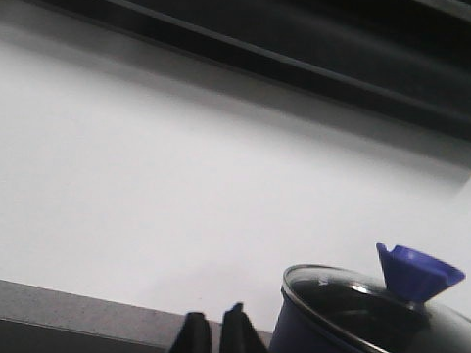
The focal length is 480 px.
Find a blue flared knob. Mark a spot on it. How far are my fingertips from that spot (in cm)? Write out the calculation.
Where the fingertips would meet: pixel (216, 346), depth ~ 11.6 cm
Blue flared knob: pixel (419, 273), depth ~ 31.8 cm
Ahead = object depth - fingertip depth = 31.8 - 11.6 = 20.2 cm
Right of the fingertips ~ 13.2 cm
Down from the fingertips ~ 0.9 cm
Distance = sqrt(ahead**2 + right**2 + down**2) = sqrt(20.2**2 + 13.2**2 + 0.9**2) = 24.1 cm
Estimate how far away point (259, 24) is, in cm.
49.7
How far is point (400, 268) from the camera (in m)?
0.327
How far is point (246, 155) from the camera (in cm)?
56.8
